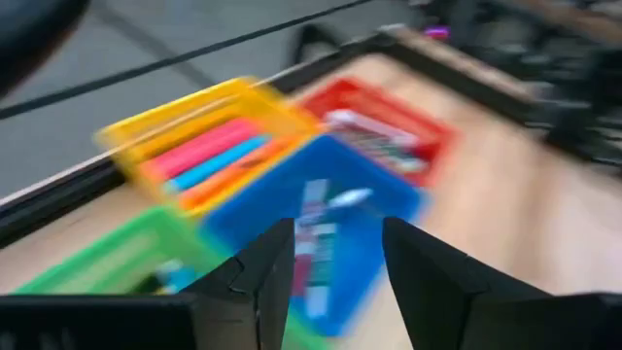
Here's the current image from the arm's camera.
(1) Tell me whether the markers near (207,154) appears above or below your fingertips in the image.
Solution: above
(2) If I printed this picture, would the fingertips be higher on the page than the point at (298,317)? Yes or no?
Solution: yes
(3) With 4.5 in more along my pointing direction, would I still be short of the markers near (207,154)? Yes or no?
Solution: yes
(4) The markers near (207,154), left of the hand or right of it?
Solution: left
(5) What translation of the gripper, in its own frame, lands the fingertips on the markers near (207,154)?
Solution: left: 4.3 in, down: 1.0 in, forward: 7.4 in
